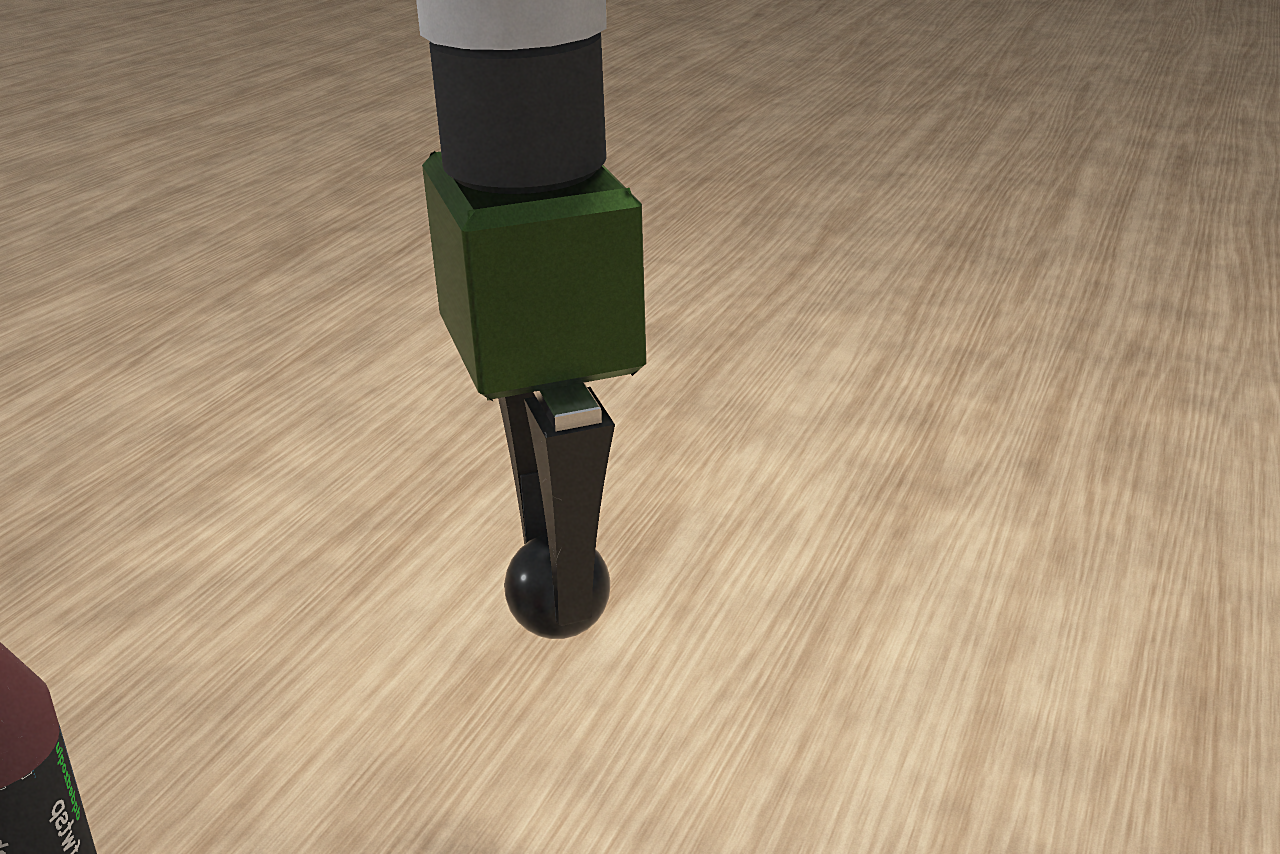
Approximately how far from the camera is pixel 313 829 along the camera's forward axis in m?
0.590

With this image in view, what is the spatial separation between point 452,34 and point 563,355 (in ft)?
0.329

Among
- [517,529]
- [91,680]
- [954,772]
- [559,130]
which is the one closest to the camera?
[559,130]

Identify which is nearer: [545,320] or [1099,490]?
[545,320]

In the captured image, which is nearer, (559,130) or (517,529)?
(559,130)

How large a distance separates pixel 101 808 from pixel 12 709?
0.487 ft

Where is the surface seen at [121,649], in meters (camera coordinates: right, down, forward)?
(-0.287, 0.123, 0.707)

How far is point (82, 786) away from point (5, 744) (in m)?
0.157

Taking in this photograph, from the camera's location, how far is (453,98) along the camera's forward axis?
1.213ft

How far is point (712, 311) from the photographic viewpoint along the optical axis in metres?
1.113

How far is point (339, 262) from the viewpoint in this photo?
3.997 ft

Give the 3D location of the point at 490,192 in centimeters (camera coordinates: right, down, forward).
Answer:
(-4.5, -7.0, 38.2)

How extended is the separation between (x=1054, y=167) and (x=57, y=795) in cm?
128.2

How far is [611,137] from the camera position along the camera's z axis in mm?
1587

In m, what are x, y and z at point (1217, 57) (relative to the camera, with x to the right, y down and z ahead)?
(0.887, -0.567, 1.958)

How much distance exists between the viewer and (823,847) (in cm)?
58.0

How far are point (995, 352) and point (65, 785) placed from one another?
0.769 meters

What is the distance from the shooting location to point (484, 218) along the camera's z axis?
369mm

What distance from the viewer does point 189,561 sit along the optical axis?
2.563 ft

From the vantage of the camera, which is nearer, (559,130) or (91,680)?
(559,130)

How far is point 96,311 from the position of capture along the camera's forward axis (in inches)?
44.00

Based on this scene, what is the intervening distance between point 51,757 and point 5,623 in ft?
0.884

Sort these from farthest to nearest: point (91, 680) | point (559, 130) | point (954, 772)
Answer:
1. point (91, 680)
2. point (954, 772)
3. point (559, 130)
